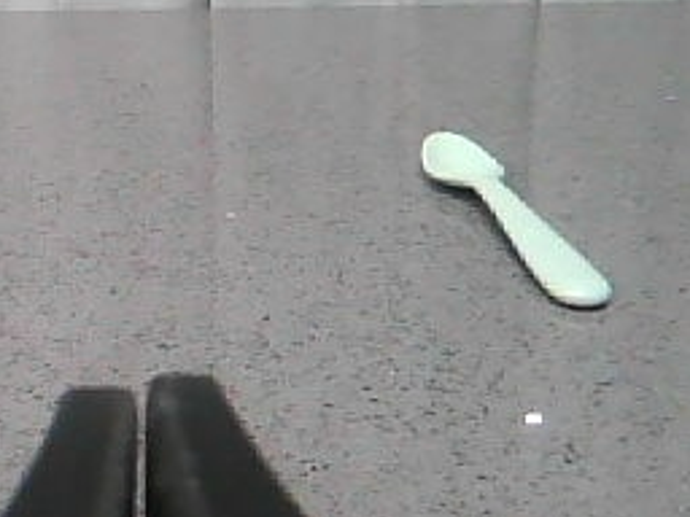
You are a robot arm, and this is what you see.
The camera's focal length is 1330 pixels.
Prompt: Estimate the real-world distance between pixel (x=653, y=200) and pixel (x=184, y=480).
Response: Roughly 51.9 centimeters in a straight line.

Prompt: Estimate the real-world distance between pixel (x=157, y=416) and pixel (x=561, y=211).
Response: Roughly 48.1 centimeters in a straight line.

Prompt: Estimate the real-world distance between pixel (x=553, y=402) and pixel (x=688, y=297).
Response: Roughly 10.1 centimeters in a straight line.

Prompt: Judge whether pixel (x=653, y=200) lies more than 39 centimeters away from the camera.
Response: yes

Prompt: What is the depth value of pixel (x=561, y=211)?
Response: It's roughly 57.8 centimeters from the lens.

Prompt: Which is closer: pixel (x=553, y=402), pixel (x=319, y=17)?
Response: Going with pixel (x=553, y=402).

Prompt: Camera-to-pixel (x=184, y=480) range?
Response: Close to 9.9 centimeters.

